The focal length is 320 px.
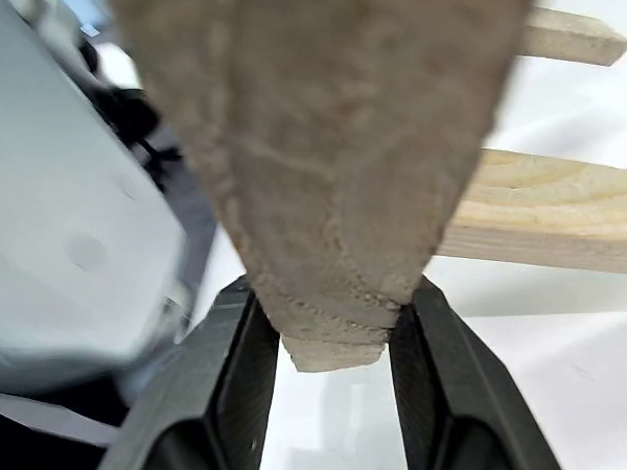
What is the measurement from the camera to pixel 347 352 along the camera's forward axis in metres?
0.086

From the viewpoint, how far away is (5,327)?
0.515ft

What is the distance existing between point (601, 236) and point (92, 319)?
0.249 metres

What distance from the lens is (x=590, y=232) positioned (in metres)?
0.095

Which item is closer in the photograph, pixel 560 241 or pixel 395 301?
pixel 395 301

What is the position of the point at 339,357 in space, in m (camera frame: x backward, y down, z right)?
(-0.090, 0.036, 0.007)

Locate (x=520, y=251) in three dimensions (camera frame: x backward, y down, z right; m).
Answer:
(-0.104, 0.005, 0.069)

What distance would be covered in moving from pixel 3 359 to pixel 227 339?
0.175 meters

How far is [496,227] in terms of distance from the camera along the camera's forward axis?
10.0 cm

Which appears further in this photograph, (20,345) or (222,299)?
(20,345)

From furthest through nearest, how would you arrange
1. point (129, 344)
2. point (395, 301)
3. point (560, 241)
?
1. point (129, 344)
2. point (560, 241)
3. point (395, 301)

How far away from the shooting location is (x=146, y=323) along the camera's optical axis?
8.89 inches

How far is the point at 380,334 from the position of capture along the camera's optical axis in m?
0.077

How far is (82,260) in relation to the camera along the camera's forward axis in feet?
0.649

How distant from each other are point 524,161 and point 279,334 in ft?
0.338

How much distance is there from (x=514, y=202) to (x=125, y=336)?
0.232 metres

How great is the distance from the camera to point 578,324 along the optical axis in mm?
153

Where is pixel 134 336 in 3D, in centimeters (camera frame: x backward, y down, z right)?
(-21.6, 6.9, -12.2)

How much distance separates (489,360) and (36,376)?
228mm

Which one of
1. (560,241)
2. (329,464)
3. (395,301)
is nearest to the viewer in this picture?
(395,301)

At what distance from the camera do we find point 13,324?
160 mm

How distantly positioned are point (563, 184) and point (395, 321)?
8.0 cm

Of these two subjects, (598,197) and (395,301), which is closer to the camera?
(395,301)
